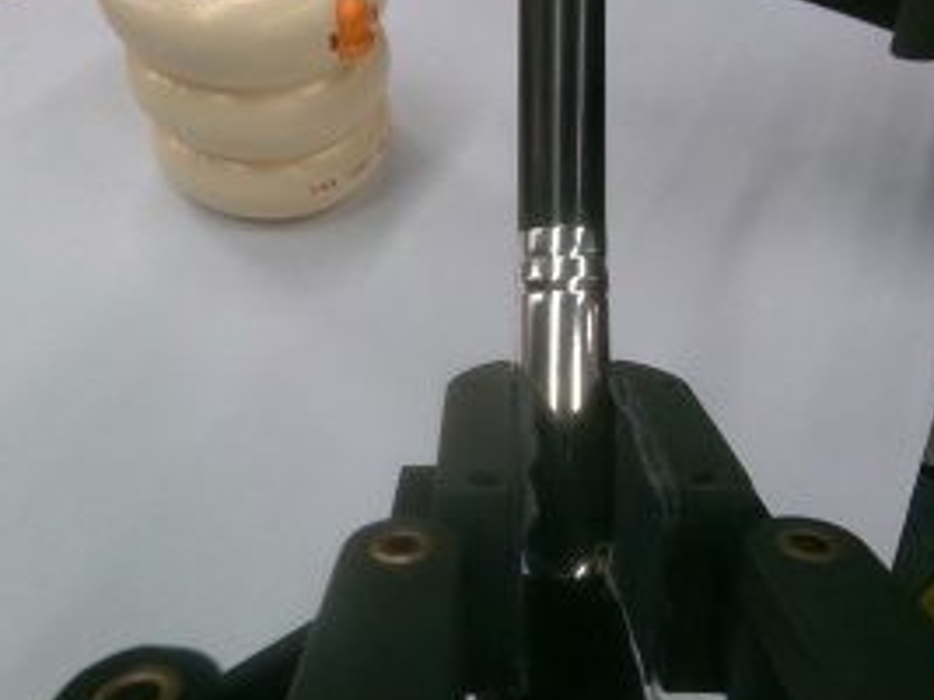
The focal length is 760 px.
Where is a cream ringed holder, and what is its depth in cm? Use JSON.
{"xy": [246, 78], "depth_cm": 26.3}
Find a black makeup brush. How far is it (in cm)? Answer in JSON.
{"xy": [561, 152], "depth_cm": 8.4}
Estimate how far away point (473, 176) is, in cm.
35.3
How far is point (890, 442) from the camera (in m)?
0.291
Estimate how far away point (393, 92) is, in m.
0.381
